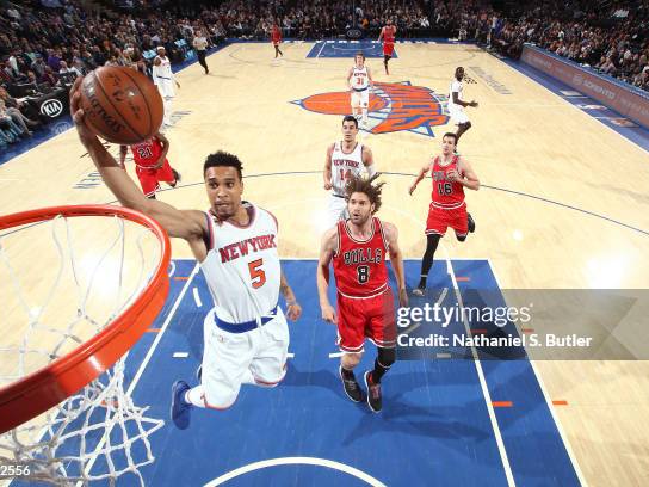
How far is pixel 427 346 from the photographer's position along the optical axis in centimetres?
478

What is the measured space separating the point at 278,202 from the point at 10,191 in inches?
208

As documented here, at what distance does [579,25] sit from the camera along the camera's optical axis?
1959cm

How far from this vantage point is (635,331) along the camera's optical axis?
5002 mm

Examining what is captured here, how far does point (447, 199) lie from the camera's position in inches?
203

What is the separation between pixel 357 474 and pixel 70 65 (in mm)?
16345

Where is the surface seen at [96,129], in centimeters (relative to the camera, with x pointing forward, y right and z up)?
(234, -121, 60)

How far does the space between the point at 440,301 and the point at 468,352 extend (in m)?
0.81

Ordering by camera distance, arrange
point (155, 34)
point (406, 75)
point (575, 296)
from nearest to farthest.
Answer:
point (575, 296)
point (406, 75)
point (155, 34)

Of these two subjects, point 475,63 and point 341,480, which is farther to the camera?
point 475,63

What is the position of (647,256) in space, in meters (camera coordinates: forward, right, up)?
(6.37, 4.54, -0.18)

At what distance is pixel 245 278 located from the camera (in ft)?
10.3

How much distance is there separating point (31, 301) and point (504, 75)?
1742 centimetres

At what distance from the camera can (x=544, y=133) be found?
1127 centimetres

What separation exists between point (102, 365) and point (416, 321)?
3.78 meters

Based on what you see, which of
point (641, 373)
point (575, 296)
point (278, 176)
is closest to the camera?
point (641, 373)

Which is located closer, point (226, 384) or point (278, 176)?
point (226, 384)

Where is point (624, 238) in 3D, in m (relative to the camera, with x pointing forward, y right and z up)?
(6.78, 4.50, 0.08)

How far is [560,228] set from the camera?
7.03 metres

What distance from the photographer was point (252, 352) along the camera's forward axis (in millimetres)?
3343

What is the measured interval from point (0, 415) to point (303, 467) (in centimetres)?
247

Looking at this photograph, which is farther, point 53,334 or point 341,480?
point 53,334

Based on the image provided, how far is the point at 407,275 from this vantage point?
5803 mm
